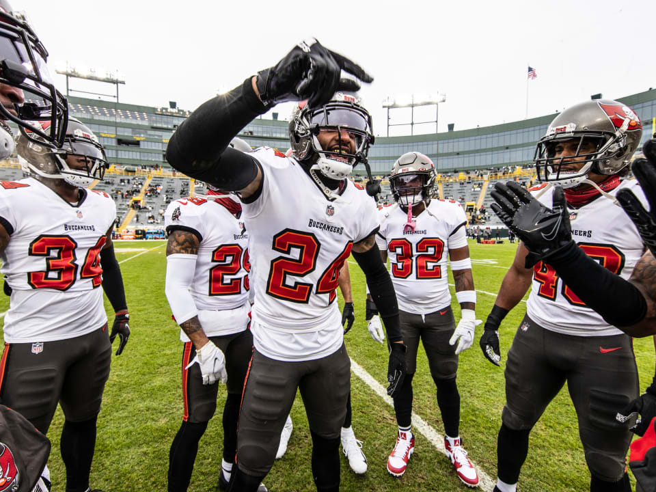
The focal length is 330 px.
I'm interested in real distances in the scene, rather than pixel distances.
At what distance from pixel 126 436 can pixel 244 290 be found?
6.90 ft

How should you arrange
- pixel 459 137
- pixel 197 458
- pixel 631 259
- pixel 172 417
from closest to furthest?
pixel 631 259 < pixel 197 458 < pixel 172 417 < pixel 459 137

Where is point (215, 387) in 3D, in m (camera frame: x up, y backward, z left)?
(-1.10, -2.68, 0.87)

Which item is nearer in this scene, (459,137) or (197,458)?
(197,458)

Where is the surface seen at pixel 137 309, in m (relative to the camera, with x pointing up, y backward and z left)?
(-1.52, -8.40, 4.56)

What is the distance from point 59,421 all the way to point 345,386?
366cm

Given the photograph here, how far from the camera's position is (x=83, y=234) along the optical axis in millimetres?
2833

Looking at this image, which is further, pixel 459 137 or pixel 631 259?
pixel 459 137

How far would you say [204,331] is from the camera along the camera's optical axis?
2.86m

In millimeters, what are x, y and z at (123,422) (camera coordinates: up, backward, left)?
(-1934, -3831, 2224)

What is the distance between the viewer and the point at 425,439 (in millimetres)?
3341

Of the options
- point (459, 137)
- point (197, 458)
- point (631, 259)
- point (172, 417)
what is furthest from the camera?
point (459, 137)

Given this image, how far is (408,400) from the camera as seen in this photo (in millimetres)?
3220

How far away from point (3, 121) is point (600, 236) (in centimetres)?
338

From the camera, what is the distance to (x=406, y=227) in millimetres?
3619

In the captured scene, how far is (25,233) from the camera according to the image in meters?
2.57

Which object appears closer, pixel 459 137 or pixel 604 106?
pixel 604 106

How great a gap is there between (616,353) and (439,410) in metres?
2.22

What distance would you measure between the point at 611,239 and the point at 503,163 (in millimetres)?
61010

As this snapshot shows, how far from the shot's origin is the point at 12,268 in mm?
2558

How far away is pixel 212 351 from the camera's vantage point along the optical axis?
2460mm

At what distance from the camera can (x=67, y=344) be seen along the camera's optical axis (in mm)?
2609

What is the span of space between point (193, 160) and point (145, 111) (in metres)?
70.2
